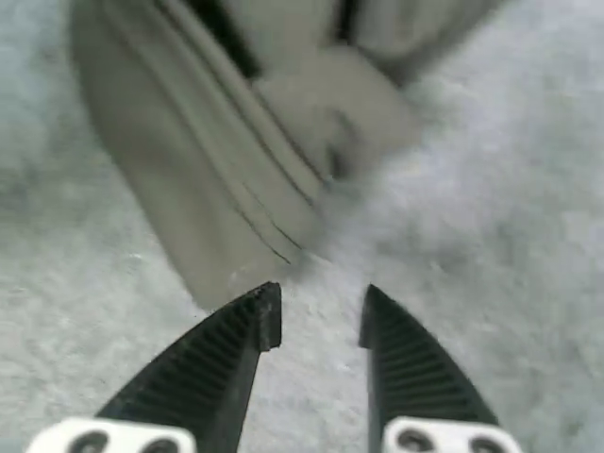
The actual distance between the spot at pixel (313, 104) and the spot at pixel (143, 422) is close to 5.1 inches.
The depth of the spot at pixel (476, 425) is 3.0 inches.
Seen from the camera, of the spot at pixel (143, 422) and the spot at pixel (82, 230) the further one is the spot at pixel (82, 230).
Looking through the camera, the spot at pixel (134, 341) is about 7.8 inches away.
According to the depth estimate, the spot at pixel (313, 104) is 6.7 inches from the camera.
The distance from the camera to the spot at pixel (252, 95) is 6.6 inches.
